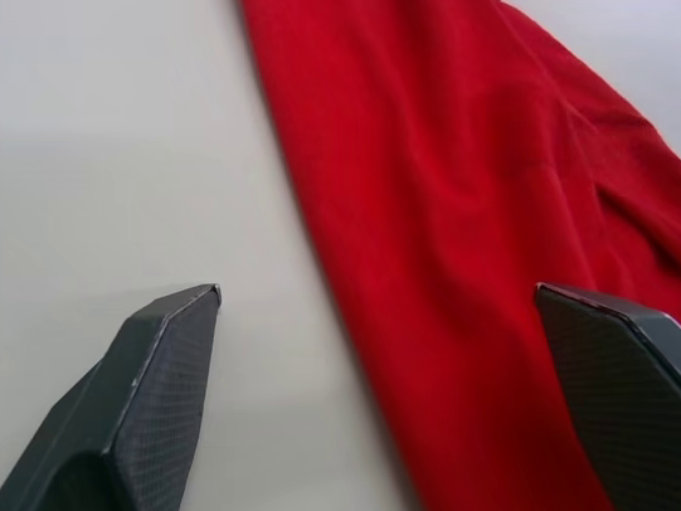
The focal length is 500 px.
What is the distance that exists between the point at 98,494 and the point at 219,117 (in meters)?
0.105

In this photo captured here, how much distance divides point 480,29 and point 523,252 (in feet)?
0.318

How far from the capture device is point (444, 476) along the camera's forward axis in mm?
89

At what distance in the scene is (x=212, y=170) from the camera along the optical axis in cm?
12.6

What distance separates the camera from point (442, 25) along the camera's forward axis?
17.2 centimetres

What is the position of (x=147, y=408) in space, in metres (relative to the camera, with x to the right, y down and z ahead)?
(-0.025, 0.020, 0.064)

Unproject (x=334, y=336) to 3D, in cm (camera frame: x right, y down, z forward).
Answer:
(-0.1, 1.8, 10.9)

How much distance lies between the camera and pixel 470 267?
11.4cm

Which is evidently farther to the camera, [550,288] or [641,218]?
[641,218]

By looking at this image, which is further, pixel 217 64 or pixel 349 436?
pixel 217 64

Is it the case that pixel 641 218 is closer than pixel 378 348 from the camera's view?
No

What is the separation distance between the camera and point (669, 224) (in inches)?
5.94

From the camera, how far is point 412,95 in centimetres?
15.3

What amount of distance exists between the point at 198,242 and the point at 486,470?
0.075m

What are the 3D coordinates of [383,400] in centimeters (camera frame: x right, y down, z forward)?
(0.9, 2.9, 10.0)

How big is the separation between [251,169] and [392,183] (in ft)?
0.120

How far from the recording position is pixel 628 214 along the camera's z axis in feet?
0.509

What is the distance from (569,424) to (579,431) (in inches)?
0.59

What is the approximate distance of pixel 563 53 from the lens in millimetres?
201

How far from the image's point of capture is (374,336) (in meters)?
0.105
